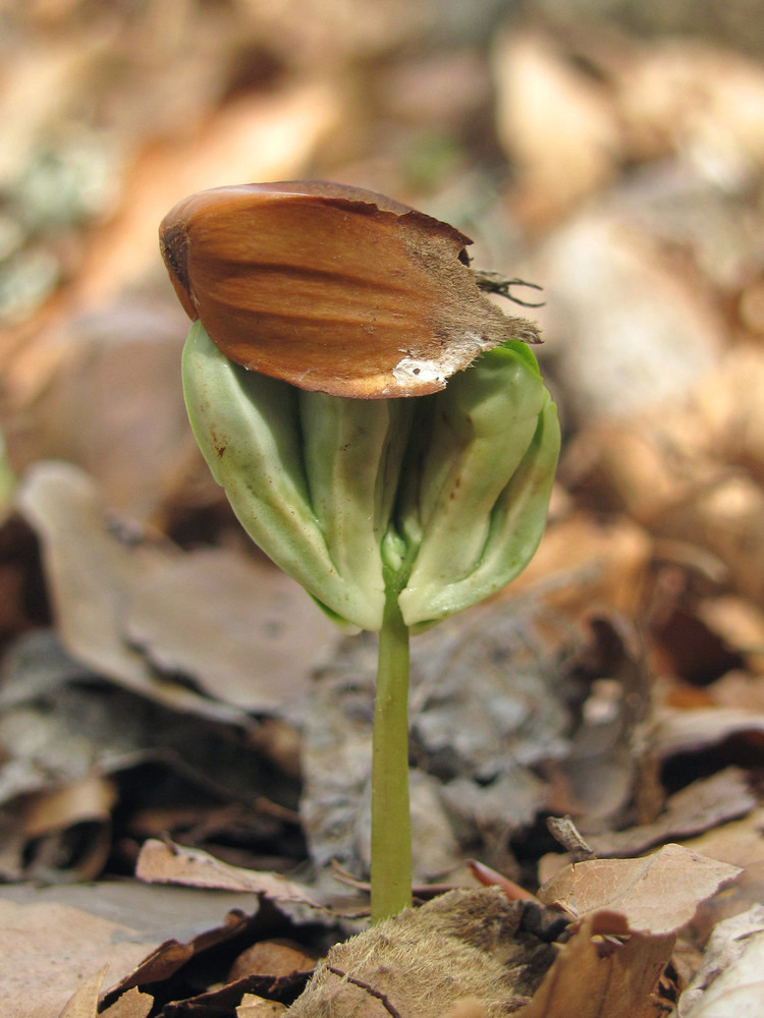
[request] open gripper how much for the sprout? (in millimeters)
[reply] Approx. 14 mm
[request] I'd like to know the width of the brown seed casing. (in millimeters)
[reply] Approx. 8 mm
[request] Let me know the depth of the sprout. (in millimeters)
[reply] Approx. 57 mm
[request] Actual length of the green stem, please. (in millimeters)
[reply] Approx. 14 mm
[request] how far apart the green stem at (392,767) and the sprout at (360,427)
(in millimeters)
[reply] Approx. 15 mm
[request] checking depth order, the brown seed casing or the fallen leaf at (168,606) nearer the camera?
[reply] The brown seed casing
